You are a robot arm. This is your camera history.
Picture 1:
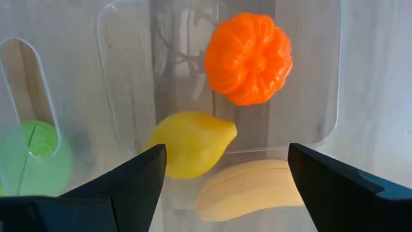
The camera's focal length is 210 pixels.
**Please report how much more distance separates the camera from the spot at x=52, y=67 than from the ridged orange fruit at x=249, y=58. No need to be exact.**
37 millimeters.

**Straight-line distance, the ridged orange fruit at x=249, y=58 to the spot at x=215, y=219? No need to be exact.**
138 millimeters.

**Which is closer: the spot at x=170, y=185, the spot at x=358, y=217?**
The spot at x=358, y=217.

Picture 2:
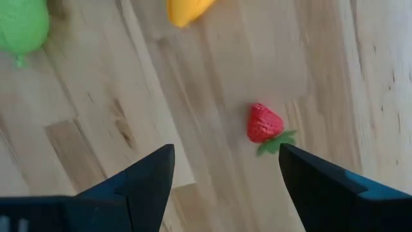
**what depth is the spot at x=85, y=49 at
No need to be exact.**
191 millimeters.

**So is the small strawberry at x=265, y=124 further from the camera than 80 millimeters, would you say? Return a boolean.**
True

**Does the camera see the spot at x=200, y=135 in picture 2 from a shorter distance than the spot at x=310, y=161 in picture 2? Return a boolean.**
False

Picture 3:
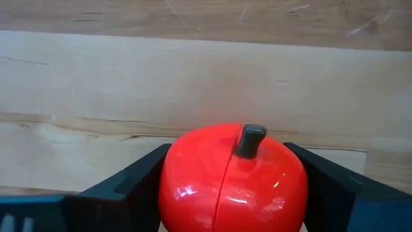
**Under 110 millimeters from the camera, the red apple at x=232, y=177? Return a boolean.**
True

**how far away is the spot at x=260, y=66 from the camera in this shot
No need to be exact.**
109 millimeters.

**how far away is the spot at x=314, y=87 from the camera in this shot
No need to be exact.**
109 millimeters.

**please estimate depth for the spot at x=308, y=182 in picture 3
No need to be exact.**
78 millimeters.

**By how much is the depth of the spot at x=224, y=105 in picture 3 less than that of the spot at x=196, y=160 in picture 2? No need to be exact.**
99 millimeters.

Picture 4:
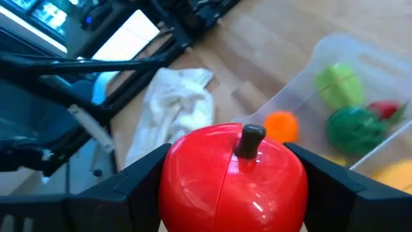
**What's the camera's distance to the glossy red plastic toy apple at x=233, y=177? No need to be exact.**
70 millimeters.

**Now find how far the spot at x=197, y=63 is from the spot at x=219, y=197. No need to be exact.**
467 millimeters.

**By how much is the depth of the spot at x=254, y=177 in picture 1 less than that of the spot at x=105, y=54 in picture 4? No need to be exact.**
666 millimeters.

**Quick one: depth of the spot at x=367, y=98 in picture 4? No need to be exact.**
286 millimeters.

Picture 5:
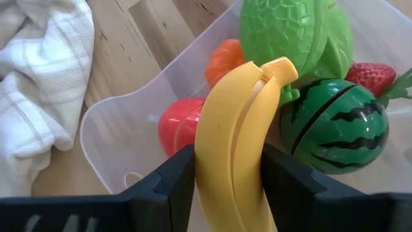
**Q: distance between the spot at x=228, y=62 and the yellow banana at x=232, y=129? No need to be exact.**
75 millimeters.

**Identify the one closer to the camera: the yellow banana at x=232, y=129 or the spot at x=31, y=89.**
The yellow banana at x=232, y=129.

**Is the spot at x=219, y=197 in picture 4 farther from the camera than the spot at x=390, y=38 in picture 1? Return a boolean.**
False

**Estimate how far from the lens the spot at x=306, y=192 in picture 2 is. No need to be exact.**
81 millimeters.

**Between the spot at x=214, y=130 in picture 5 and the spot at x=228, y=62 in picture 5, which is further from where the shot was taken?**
The spot at x=228, y=62 in picture 5.

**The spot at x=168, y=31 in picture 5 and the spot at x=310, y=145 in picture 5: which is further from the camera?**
The spot at x=168, y=31 in picture 5.

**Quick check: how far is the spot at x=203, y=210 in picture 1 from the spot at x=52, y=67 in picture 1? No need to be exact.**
166 millimeters.

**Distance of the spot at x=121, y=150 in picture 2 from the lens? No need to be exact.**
212 millimeters.

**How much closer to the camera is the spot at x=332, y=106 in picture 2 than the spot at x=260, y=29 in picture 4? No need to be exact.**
255 millimeters.

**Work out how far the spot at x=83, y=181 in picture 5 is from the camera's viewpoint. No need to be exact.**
204 millimeters.

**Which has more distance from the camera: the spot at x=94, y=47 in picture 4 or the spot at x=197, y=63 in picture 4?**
The spot at x=94, y=47 in picture 4.

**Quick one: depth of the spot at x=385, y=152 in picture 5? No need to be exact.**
158 millimeters.

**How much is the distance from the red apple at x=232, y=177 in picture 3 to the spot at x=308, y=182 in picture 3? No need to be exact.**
31 millimeters.

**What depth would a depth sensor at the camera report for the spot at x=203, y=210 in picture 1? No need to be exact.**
178 millimeters.

